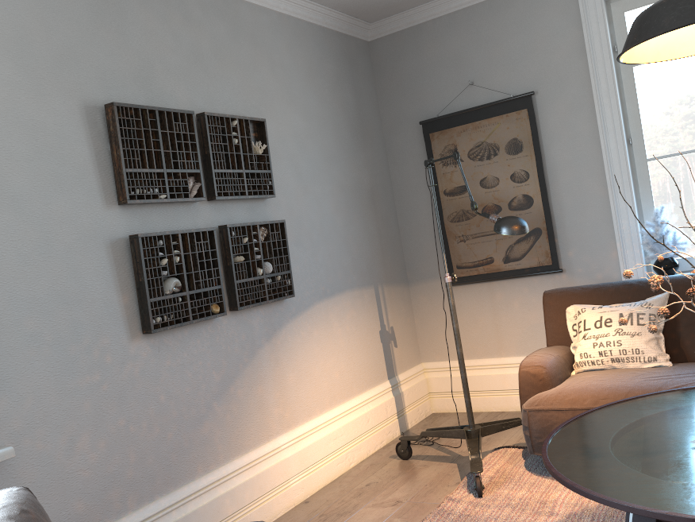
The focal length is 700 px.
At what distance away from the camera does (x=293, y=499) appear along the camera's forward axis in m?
3.53

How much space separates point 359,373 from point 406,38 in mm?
2288

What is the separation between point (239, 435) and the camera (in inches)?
131

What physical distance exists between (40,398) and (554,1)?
11.8ft

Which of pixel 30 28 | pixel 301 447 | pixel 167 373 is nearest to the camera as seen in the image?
pixel 30 28

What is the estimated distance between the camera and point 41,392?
2498 mm

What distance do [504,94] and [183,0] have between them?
2109mm

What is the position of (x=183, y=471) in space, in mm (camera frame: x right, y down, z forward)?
(-704, 904, 3004)

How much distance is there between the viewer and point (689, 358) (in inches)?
137

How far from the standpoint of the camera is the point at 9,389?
2.40m

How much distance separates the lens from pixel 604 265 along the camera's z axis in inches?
169

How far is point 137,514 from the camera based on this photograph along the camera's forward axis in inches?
109

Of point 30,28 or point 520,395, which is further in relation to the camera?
point 520,395

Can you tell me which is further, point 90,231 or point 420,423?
point 420,423

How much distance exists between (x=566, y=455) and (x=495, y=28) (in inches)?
123

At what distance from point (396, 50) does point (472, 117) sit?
0.76 m

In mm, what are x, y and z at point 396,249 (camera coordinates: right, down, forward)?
(340, -77, 4914)

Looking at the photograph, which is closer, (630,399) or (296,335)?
(630,399)

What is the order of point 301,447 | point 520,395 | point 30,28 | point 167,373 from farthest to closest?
point 301,447 → point 520,395 → point 167,373 → point 30,28

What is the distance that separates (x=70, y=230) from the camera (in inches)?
106

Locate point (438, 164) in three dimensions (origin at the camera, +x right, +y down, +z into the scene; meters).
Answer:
(0.61, -0.65, 4.74)

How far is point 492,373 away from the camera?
4.71 metres

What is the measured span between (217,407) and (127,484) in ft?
1.92
